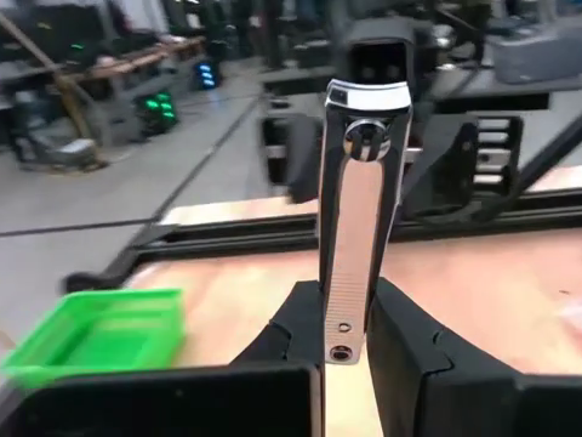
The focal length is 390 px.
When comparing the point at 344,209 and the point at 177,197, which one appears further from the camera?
the point at 177,197

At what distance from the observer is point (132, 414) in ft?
0.121

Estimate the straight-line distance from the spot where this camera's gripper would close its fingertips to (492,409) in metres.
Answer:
0.065

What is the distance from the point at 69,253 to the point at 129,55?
9.811 feet

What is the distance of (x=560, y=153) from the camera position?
446 millimetres

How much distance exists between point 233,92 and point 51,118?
2.339 m

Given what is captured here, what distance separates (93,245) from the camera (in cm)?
254.4

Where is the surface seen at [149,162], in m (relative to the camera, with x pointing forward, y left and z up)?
(3.799, 1.337, 0.534)

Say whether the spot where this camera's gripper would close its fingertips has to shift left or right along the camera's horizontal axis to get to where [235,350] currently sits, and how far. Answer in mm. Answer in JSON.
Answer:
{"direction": "left", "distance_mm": 74}

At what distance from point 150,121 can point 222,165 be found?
1.664 m

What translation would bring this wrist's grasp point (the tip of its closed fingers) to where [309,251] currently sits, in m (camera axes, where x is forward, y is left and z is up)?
(0.444, -0.012, -0.027)

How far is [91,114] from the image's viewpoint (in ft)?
13.726

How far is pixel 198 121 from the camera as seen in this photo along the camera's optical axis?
187.60 inches

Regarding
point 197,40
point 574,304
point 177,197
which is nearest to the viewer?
point 574,304

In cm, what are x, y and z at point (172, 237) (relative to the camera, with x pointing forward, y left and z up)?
(63.5, 18.8, -3.0)

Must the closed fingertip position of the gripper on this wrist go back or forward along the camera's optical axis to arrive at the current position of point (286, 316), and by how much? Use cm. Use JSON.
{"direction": "back", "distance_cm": 2.8}

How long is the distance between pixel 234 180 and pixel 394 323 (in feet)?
9.810

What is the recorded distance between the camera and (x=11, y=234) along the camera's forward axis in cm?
294.7

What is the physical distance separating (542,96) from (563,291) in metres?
0.581

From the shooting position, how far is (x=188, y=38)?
5273 mm

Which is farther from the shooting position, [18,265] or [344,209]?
[18,265]

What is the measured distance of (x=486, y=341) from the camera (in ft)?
1.194

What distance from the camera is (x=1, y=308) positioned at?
2.119m

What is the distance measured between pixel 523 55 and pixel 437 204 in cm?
79.2

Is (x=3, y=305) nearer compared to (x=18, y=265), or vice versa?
(x=3, y=305)

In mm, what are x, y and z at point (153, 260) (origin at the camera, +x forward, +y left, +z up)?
(606, 208, -64)

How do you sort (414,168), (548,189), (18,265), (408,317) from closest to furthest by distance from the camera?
1. (408,317)
2. (414,168)
3. (548,189)
4. (18,265)
